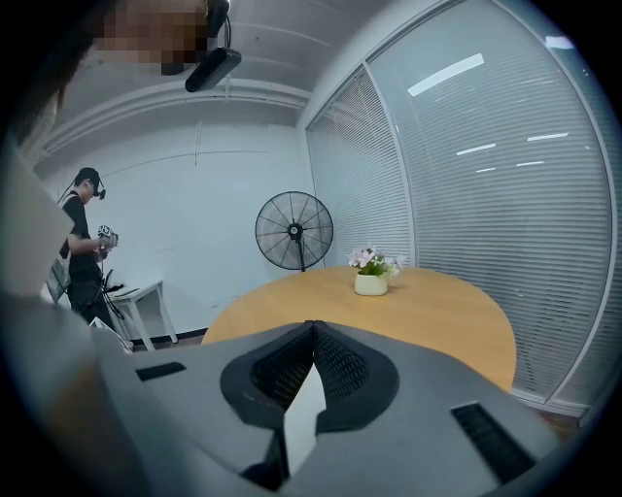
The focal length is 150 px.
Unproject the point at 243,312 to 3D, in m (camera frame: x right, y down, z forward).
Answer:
(-0.259, 0.236, 0.482)

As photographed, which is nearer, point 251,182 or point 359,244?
point 359,244

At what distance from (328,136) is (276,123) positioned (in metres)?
0.975

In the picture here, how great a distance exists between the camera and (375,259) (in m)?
0.471

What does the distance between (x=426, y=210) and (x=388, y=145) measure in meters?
0.501

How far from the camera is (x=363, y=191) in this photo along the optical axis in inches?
42.19

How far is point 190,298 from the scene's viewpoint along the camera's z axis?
1.313 metres

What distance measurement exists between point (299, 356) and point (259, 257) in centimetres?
165.8

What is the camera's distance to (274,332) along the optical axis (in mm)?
92

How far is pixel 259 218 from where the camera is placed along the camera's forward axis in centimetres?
135.2

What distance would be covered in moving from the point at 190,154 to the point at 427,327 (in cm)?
236.0

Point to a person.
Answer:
(85, 247)

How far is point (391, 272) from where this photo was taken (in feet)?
1.565

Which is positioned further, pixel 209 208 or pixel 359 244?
pixel 209 208

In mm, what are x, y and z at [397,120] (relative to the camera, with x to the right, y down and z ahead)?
(533, -809, 683)

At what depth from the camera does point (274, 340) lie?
0.260ft

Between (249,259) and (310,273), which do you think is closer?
(310,273)

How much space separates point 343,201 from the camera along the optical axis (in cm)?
129.2
